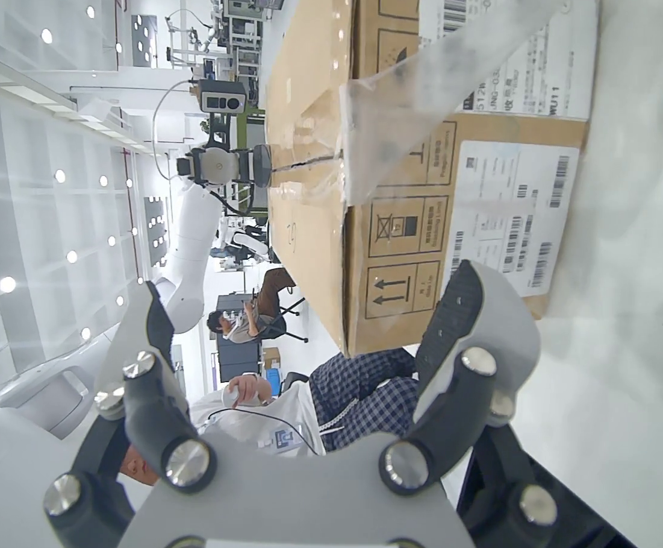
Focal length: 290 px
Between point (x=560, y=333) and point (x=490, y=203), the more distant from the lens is point (x=560, y=333).
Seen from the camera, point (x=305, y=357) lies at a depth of 316.3cm.
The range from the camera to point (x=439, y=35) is 14.5cm.
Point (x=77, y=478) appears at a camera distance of 5.7cm.
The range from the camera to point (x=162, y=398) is 6.9cm.
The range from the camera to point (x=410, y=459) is 5.8cm.
